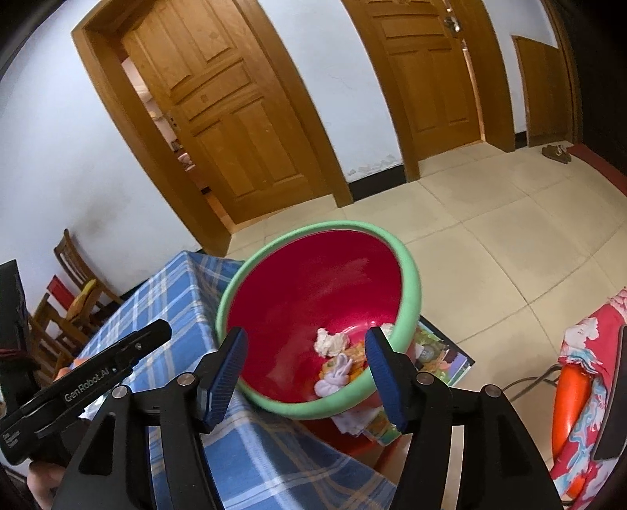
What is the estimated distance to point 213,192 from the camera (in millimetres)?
1601

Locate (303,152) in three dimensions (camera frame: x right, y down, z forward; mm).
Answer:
(-26, -694, 1340)

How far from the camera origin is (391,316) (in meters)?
0.420

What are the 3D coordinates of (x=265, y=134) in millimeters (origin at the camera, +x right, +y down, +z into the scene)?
(-255, -801, 1276)

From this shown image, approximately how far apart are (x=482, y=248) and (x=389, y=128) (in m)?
0.767

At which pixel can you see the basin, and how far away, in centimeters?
(408,283), 19.7 centimeters

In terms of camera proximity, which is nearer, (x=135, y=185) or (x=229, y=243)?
(x=135, y=185)

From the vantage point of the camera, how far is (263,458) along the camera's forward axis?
13.6 cm

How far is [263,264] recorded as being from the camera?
344mm

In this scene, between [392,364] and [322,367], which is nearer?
[392,364]

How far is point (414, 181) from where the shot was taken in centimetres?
127.8

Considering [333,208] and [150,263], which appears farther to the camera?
[150,263]

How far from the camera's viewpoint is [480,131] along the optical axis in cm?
127.4

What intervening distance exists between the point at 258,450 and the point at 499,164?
1.754m

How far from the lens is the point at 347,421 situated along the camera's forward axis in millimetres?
354

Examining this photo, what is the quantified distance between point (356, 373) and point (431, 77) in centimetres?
169.7

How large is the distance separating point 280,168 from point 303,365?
1.309m

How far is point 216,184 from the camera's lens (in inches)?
61.08
